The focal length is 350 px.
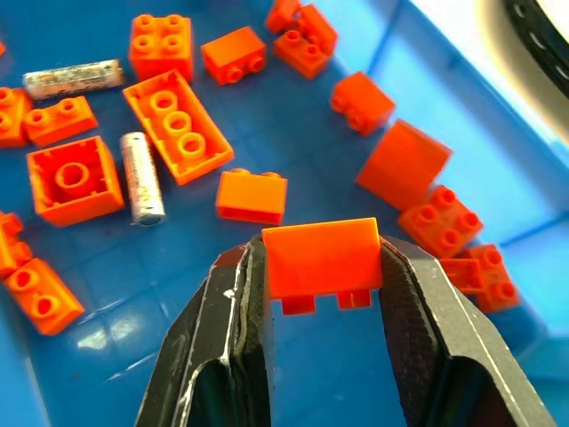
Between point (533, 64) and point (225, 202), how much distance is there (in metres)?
0.230

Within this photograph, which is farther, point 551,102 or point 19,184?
point 551,102

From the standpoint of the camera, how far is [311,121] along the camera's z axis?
0.640 feet

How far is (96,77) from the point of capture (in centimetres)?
18.4

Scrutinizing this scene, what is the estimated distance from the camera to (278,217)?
0.535 ft

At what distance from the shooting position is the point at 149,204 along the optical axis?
0.518 feet

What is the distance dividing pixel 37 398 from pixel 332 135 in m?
0.176

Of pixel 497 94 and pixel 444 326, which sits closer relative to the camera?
pixel 444 326

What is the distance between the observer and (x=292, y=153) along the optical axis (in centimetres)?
18.7

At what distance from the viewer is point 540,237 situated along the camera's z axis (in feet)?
0.491

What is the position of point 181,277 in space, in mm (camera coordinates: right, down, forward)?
(-44, 28, 160)

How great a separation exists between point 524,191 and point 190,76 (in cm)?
17.3

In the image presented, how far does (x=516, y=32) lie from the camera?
244mm

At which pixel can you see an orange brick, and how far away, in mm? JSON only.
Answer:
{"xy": [321, 257], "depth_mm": 91}

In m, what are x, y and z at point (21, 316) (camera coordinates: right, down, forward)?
(-0.106, 0.041, 0.144)

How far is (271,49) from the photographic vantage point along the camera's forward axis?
21.1 centimetres
